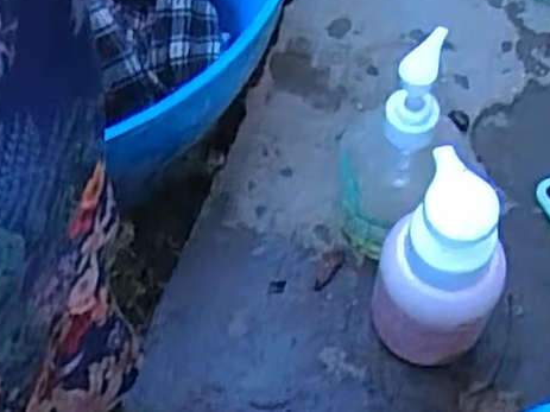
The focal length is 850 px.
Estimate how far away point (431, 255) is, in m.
0.443
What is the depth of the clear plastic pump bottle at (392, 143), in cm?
49.7
